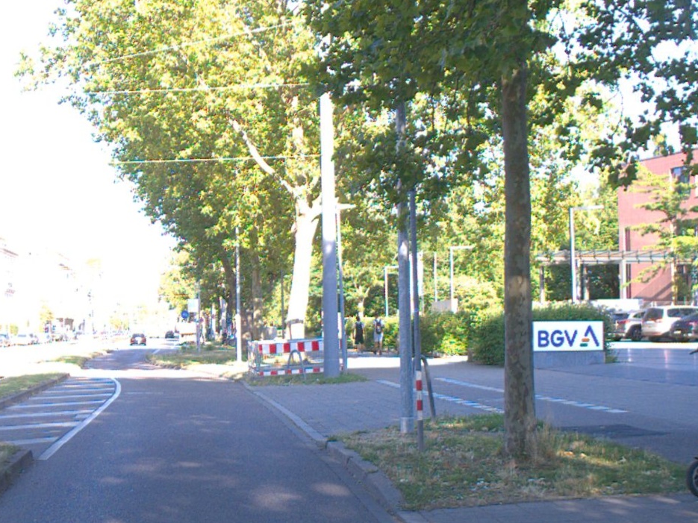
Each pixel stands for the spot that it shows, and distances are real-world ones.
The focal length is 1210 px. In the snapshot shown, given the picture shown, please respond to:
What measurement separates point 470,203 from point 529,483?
109 ft

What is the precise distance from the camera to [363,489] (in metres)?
10.7

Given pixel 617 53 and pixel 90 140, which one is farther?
pixel 90 140

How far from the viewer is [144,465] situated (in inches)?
479

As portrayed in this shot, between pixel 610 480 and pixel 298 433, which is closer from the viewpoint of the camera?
pixel 610 480

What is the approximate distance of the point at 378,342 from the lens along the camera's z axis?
55.9m

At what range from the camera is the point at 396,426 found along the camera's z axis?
16.5 m

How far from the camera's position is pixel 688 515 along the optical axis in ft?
28.7

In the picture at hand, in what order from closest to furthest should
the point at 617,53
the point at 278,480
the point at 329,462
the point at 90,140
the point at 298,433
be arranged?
the point at 278,480 → the point at 329,462 → the point at 617,53 → the point at 298,433 → the point at 90,140

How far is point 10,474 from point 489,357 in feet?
95.4

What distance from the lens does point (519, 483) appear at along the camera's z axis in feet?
33.8

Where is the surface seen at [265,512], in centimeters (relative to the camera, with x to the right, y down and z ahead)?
(-65, 187, 933)

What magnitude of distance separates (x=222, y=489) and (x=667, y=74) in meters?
6.23

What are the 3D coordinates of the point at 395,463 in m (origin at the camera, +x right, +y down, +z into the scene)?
(0.44, 1.84, 11.57)

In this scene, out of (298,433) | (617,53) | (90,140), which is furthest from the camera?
(90,140)

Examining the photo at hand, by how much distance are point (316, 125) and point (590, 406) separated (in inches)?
836

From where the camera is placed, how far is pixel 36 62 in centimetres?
3786

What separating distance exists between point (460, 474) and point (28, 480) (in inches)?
154

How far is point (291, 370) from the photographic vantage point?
1347 inches

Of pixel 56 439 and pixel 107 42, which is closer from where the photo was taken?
pixel 56 439

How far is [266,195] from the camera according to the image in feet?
146

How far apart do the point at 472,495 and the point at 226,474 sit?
8.62 ft

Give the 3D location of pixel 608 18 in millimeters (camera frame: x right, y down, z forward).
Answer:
(2830, -2546, 13717)
